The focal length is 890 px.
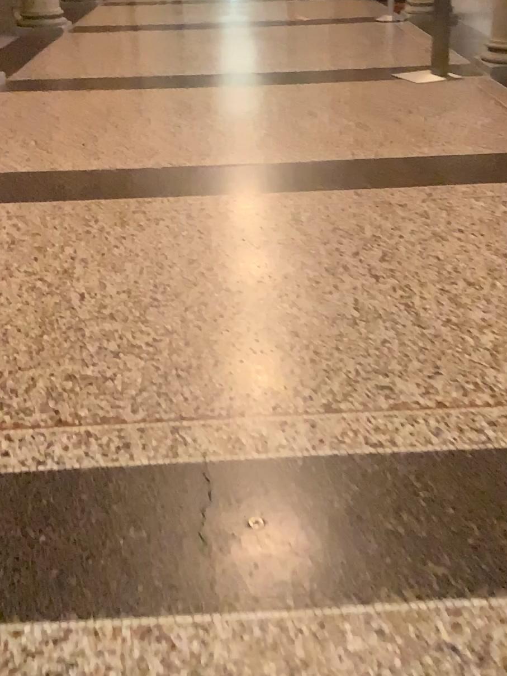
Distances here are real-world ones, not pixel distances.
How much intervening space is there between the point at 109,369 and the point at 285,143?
2.52 meters

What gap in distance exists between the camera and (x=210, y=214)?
3.84 meters

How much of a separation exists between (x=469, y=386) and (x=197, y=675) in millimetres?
1197

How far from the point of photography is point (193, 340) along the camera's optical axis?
2.78m

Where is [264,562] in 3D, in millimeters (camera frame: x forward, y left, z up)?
(1872, -24, -463)

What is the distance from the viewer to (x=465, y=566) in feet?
6.01

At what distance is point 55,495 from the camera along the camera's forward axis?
6.90 ft

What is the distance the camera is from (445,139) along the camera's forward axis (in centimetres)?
478

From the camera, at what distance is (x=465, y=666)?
1.60 m

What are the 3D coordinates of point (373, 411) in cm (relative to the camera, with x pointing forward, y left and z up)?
(237, -32, -19)

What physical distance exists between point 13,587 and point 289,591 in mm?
561

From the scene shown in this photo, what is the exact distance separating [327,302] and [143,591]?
1.40 m

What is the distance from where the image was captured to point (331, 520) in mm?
1977

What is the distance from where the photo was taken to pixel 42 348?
2.77 m

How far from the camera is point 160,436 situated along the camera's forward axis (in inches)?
90.9

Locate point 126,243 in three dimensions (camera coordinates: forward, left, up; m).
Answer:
(3.56, 0.51, 0.38)
